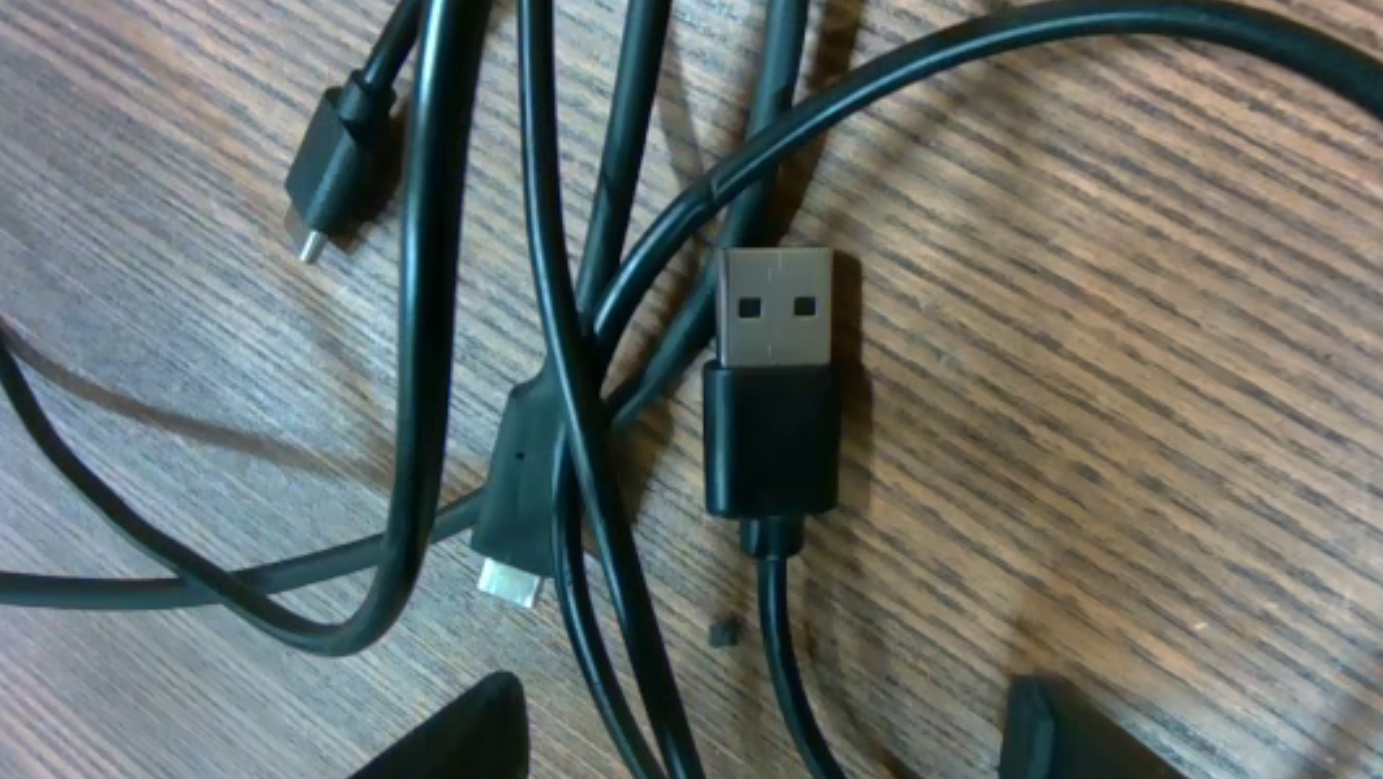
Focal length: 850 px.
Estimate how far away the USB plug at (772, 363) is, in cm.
9.1
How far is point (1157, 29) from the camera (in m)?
0.075
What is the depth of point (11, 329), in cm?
14.6
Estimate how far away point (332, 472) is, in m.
0.128
